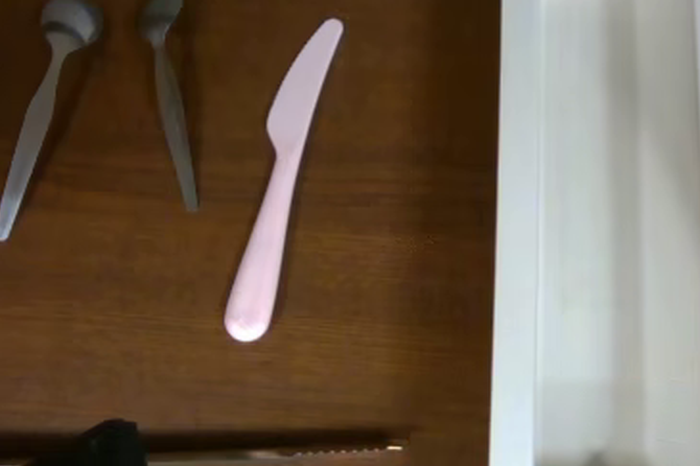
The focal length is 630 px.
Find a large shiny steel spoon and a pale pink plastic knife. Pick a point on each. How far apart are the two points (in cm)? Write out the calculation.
Large shiny steel spoon: at (71, 20), depth ≈ 32.3 cm
Pale pink plastic knife: at (256, 286), depth ≈ 30.0 cm
Offset across the image ≈ 17.2 cm
Depth offset = 32.3 - 30.0 = 2.3 cm
Distance = √(offset across the image² + depth offset²) = √(17.2² + 2.3²) = 17.4 cm
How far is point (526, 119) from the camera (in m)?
0.27
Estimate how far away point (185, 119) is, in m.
0.32
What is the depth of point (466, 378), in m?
0.30
